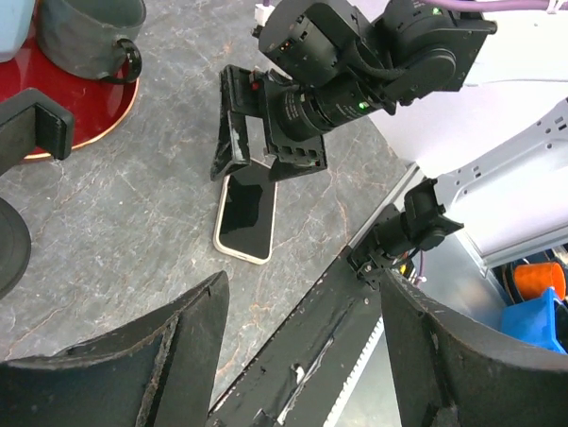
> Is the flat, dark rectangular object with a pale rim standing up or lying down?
Lying flat
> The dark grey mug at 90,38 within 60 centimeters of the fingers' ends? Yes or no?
Yes.
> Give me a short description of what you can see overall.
I'm looking down at a grey, mottled tabletop with a grey mug on a red dish and a flat, black rectangular object with a pale rim. A black robot arm with a gripper reaches in from the upper right, and dark gripper fingers show at the bottom edge. Beyond the table edge there are white surfaces and some orange and blue items.
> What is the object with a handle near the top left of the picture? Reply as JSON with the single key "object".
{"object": "mug"}
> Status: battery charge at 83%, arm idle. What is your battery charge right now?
My battery charge is at 83%.
